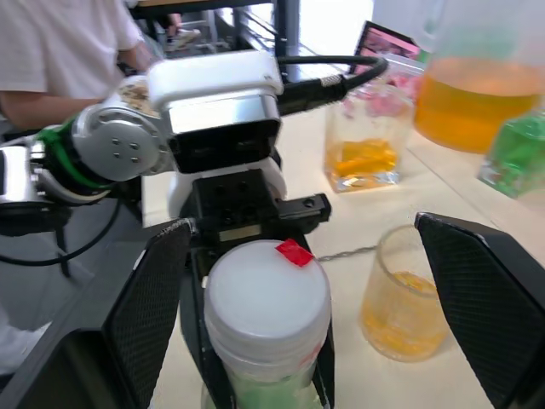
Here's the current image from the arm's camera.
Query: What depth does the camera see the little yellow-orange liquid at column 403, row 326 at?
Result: It's 0.254 m away.
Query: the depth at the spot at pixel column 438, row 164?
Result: Estimated at 0.488 m.
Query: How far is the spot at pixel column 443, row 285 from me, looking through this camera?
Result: 0.089 m or so.
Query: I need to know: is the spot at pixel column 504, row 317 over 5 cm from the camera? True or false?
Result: true
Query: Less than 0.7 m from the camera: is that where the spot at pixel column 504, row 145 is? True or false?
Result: true
